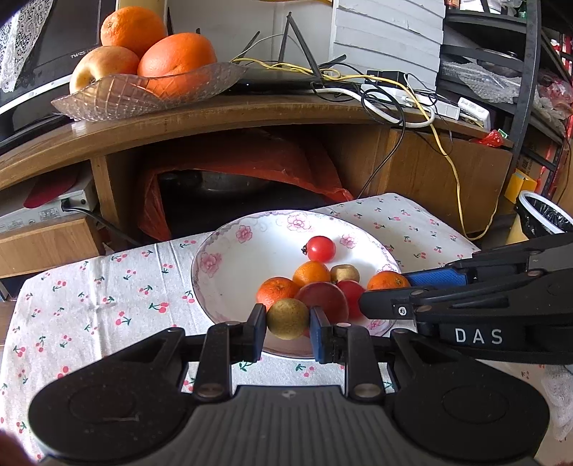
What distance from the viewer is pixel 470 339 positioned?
7.9cm

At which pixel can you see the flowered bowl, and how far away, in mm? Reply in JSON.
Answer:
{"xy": [210, 260], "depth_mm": 231}

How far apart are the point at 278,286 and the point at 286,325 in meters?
0.061

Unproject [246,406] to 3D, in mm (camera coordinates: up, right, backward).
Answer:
(-35, -9, -52)

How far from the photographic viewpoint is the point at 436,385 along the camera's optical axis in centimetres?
5.5

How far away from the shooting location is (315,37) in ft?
1.681

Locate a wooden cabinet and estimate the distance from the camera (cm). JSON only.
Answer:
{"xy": [215, 118], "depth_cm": 24.1}

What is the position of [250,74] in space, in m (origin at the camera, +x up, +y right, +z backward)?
(0.284, -0.060, -0.365)

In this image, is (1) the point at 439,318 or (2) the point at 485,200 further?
(2) the point at 485,200

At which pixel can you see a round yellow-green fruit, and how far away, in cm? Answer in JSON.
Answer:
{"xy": [287, 318], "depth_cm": 14.1}

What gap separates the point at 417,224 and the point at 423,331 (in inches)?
11.21

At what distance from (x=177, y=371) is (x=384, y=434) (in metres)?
0.063

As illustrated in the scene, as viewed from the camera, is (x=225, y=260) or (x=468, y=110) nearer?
(x=225, y=260)

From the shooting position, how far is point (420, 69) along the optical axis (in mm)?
599

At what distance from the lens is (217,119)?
0.243 m

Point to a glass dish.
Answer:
[143, 95]

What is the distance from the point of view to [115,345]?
16.9 cm

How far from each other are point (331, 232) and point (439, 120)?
30.8cm

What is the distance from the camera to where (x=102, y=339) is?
0.171 metres

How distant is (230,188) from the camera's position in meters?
0.389
